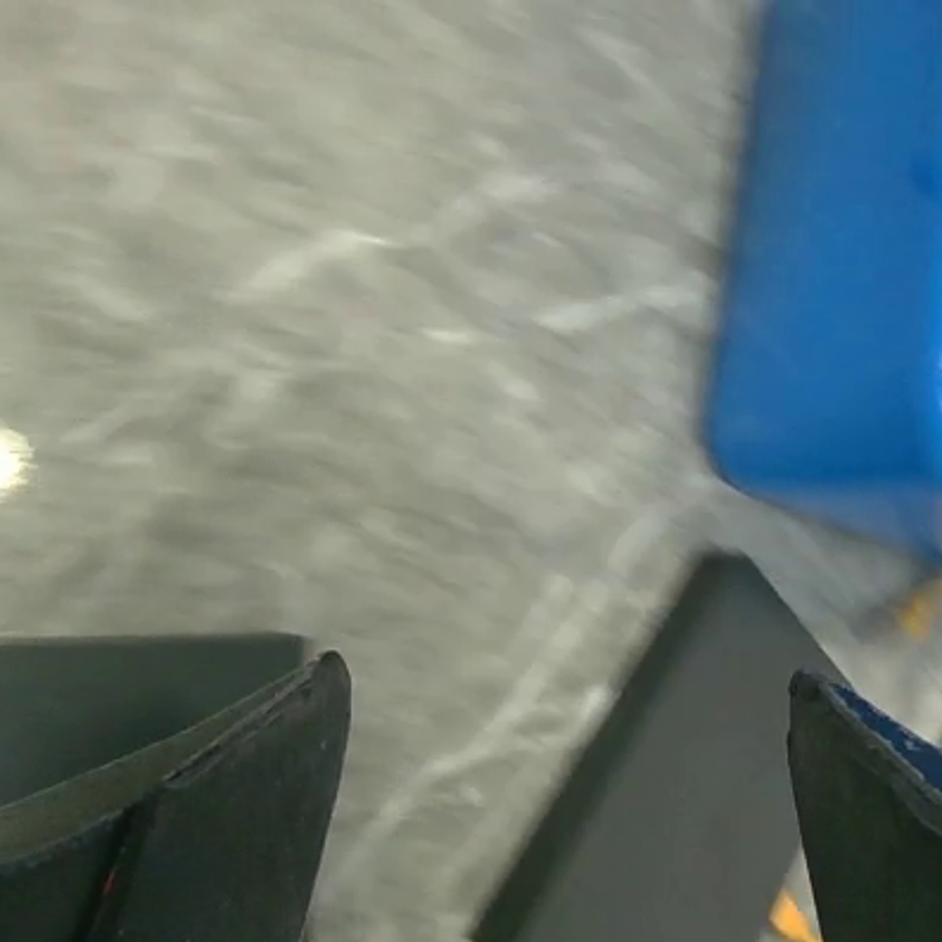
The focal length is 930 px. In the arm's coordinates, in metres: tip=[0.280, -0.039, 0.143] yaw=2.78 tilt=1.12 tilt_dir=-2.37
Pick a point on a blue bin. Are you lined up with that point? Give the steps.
Blue bin: pixel (848, 390)
Spot straight below the gripper: (260, 664)
Error right in the picture ≈ 0.141 m
Error up in the picture ≈ 0.083 m
Picture right, in the arm's axes = (cos(yaw), sin(yaw)) = (cos(2.78), sin(2.78)) = (-0.935, 0.354)
Picture up, in the arm's axes = (-sin(yaw), cos(yaw)) = (-0.354, -0.935)
Move = error right × picture right + error up × picture up = 0.141 × (-0.935, 0.354) + 0.083 × (-0.354, -0.935) = (-0.161, -0.028) m
Target = tip + move = (0.280, -0.039) + (-0.161, -0.028) = (0.119, -0.067) m
Distance to move = √((-0.161)² + (-0.028)²) = 0.163 m
Lined up (within 0.02 m)? 0.163 ≥ 0.02, so no
